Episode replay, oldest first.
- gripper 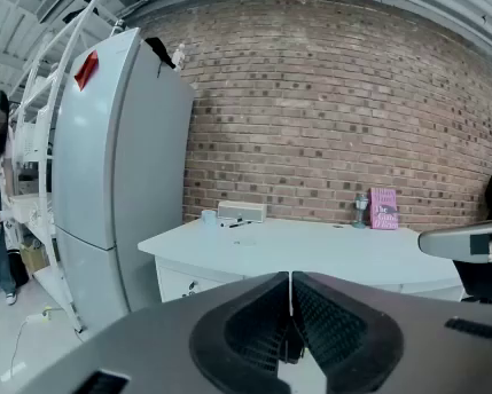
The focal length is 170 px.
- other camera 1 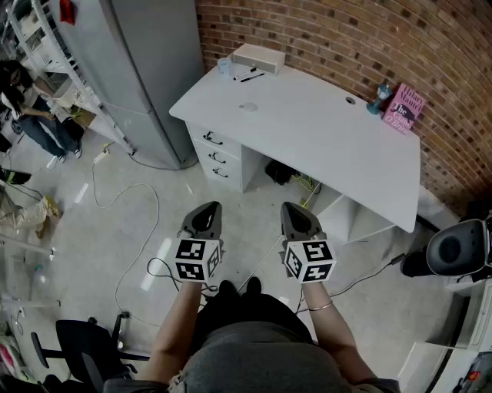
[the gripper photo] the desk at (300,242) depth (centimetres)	63.9
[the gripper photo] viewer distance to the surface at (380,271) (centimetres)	37.9
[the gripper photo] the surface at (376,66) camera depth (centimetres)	75.7
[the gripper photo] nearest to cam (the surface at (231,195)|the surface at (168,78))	surface at (168,78)
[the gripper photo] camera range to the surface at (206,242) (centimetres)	61.9
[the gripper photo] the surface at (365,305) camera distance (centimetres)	5.4
